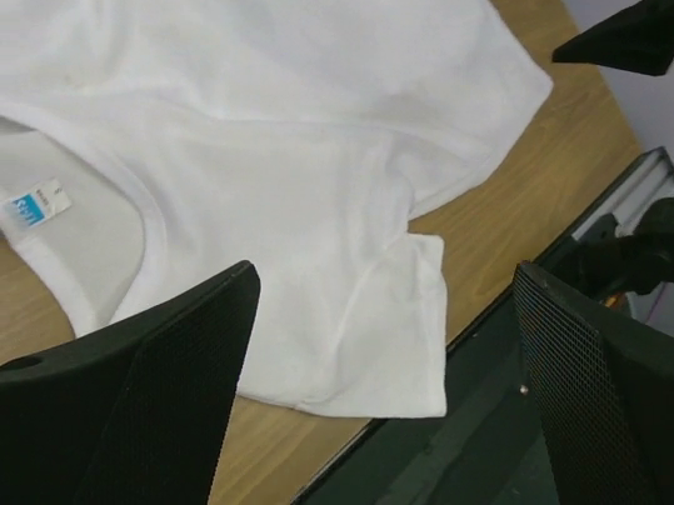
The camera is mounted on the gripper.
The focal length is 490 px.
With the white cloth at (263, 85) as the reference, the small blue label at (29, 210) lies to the left in the picture.
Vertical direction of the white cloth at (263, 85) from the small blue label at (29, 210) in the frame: up
